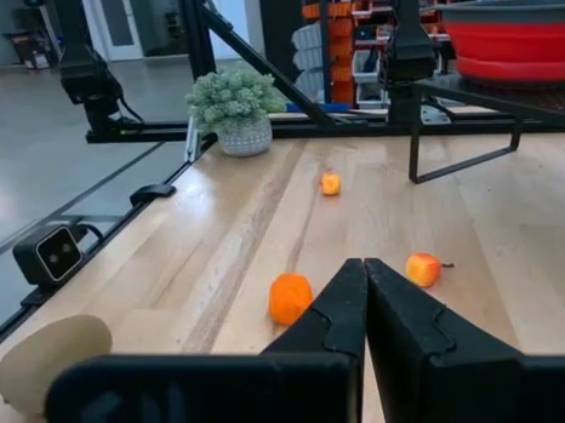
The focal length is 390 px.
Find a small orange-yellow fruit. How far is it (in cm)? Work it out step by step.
Position in the image: (424, 266)
Opposite edges: (408, 262), (438, 277)
Apparent span = sqrt((438 - 408)^2 + (277 - 262)^2) = 34 px
True span: about 3.0 cm
Depth = focal length * true span / apparent span = 390 * 3.0 / 34 = 34.4 cm
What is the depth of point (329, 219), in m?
0.472
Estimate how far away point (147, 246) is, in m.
0.447
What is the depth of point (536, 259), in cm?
37.7
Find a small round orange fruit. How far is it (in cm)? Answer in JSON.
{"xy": [290, 289], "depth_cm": 32.0}
